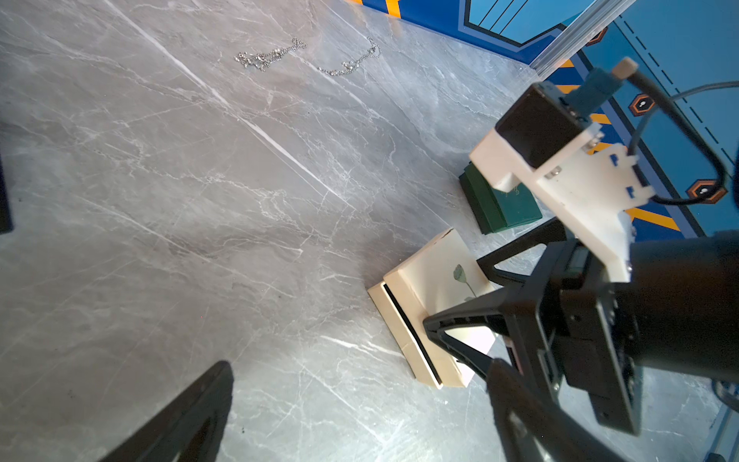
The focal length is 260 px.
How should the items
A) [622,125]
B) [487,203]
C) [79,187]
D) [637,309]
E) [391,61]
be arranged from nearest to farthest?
[637,309], [79,187], [487,203], [391,61], [622,125]

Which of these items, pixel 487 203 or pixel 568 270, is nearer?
pixel 568 270

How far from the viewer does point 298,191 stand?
0.785ft

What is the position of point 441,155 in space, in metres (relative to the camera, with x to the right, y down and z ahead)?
(0.109, -0.091, 0.353)

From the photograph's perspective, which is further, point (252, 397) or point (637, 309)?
point (252, 397)

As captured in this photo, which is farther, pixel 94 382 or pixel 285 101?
pixel 285 101

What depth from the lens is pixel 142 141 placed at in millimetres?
197

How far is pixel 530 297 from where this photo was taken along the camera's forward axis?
0.385ft

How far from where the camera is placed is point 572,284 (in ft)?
0.395

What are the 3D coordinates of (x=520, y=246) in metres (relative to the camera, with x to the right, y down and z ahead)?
(0.129, 0.015, 0.210)

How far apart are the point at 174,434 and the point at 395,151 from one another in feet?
0.976

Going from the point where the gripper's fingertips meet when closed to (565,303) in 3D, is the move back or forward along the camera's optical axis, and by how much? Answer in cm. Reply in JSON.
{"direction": "forward", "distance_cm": 1.8}

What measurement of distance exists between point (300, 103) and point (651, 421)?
57.8 centimetres

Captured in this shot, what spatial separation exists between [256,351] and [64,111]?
209 millimetres

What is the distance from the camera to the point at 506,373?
0.281 feet

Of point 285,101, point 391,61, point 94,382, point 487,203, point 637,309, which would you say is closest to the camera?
point 637,309

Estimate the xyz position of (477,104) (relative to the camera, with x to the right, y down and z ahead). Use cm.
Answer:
(20.3, -20.0, 45.1)

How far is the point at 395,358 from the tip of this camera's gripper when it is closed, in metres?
0.140

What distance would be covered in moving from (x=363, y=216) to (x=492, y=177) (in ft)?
0.448

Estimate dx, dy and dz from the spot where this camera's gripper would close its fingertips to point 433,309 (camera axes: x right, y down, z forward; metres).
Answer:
(0.053, 0.006, 0.094)

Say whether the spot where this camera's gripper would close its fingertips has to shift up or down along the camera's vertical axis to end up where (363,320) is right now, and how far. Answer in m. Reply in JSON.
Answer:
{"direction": "down", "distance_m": 0.025}

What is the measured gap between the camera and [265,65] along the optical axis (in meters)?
0.278

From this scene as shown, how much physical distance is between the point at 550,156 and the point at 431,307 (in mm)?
115

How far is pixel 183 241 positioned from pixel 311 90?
20.1cm

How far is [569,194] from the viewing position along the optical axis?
0.129 meters

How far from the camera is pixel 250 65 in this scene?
0.882 ft

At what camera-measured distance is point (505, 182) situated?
5.65 inches
